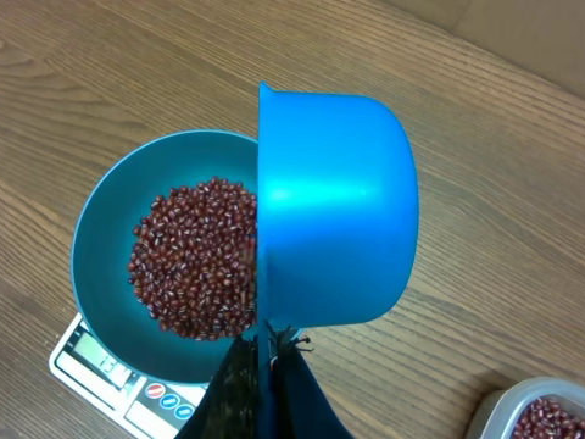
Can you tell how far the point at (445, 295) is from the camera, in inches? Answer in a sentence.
Relative to the camera, the point at (445, 295) sits at a depth of 14.2 in.
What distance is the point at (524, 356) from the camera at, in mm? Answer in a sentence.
Relative to the camera, the point at (524, 356) sits at a depth of 350 mm.
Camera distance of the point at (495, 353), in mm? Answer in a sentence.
The point at (495, 353) lies at roughly 350 mm from the camera.
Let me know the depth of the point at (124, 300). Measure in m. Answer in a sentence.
From where the picture was taken, the point at (124, 300) is about 0.290 m away.
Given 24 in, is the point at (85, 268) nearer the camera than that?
yep
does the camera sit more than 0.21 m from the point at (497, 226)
yep
